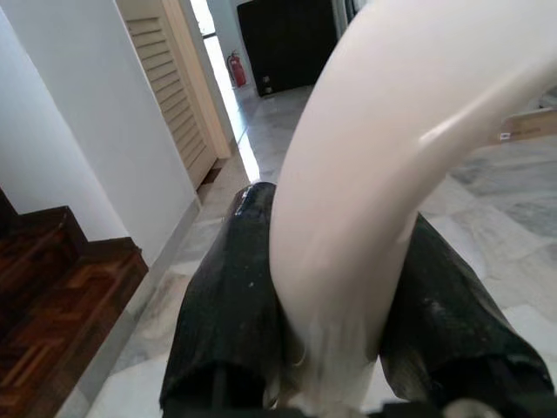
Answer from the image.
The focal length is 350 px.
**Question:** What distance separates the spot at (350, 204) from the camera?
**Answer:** 7.0 cm

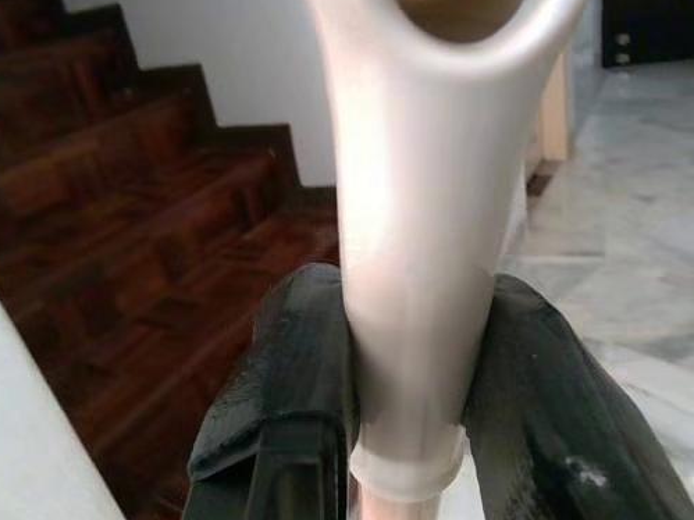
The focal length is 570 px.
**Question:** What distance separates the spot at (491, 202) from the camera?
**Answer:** 6.4 cm

